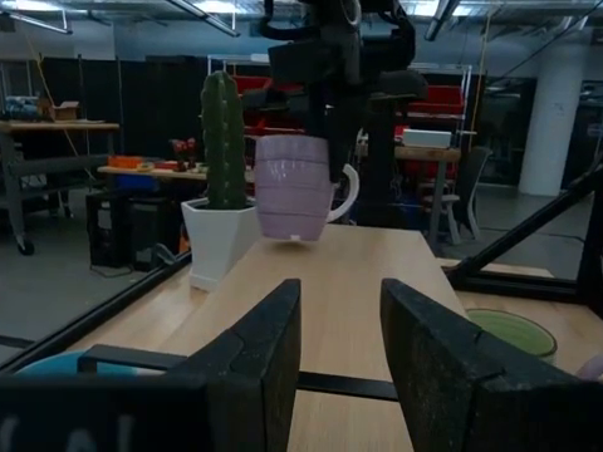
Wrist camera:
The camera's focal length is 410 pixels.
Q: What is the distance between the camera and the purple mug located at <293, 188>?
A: 41cm
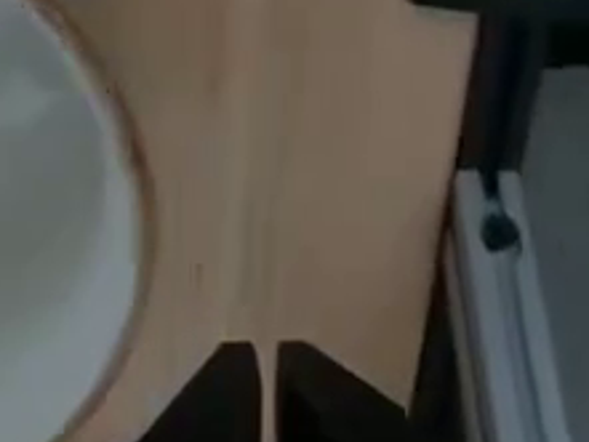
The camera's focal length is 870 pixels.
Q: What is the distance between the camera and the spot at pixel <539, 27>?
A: 24cm
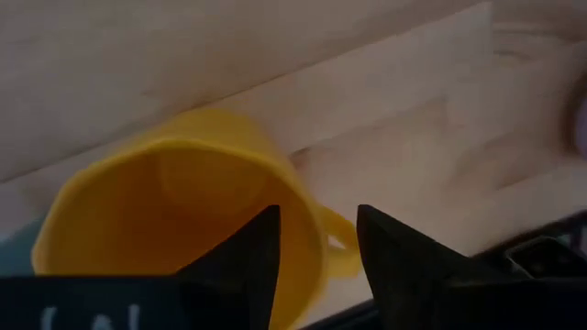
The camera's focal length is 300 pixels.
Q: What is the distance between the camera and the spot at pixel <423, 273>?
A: 6cm
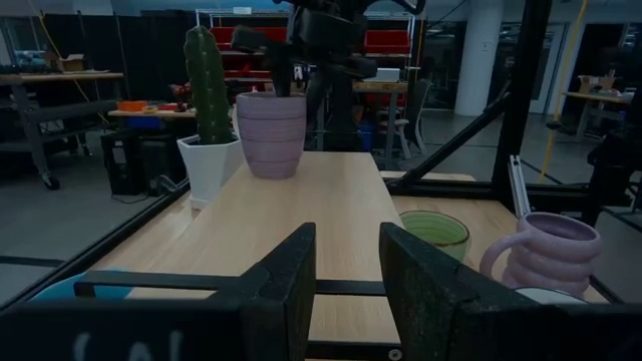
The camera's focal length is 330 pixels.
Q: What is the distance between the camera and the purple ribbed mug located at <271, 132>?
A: 39cm
